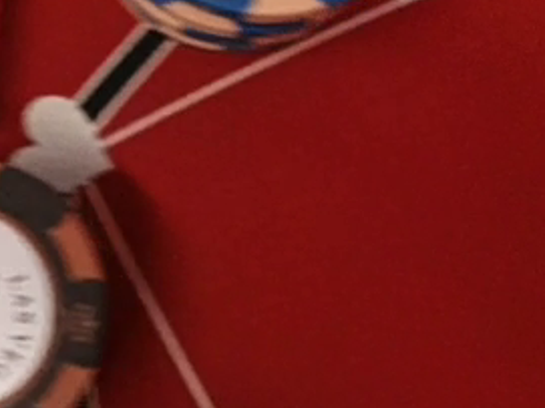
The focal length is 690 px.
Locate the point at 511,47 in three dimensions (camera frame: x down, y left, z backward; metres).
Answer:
(-0.029, -0.043, -0.117)

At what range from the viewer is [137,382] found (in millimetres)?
98

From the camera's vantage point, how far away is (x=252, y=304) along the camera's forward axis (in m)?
0.103

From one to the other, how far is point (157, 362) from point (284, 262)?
0.024 m

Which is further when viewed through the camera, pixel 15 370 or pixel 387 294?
pixel 387 294

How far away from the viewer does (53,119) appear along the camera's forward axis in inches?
3.98

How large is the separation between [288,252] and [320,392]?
0.073 feet

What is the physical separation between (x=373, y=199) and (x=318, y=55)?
25 mm

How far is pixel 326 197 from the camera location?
0.350 ft

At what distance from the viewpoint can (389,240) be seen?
0.108 metres

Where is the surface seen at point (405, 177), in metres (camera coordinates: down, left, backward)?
(-0.004, -0.021, -0.109)

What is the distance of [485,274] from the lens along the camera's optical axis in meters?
0.110

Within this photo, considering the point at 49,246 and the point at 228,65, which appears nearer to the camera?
the point at 49,246

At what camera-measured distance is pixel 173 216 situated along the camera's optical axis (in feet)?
0.336

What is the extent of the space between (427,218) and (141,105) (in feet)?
0.159

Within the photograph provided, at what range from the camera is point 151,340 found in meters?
0.099

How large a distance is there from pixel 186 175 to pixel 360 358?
0.128 ft

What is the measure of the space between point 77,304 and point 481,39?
0.266 ft

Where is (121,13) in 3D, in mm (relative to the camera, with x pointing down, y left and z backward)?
(-31, 24, -105)

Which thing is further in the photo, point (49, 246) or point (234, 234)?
point (234, 234)

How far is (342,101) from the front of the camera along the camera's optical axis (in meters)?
0.109
